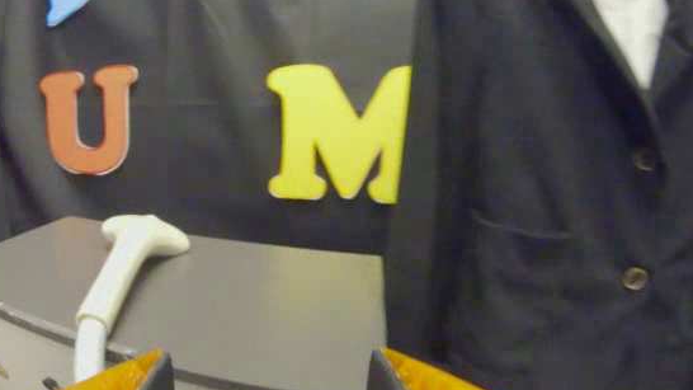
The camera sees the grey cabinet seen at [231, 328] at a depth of 33.5 centimetres.
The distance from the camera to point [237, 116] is 76.9 centimetres.
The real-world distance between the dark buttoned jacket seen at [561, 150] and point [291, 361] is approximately 30.1 centimetres.
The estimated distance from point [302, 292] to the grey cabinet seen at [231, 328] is 10.2 centimetres.
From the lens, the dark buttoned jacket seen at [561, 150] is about 32.1 centimetres away.
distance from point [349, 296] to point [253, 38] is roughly 60.6 centimetres
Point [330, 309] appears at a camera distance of 38.7 centimetres.
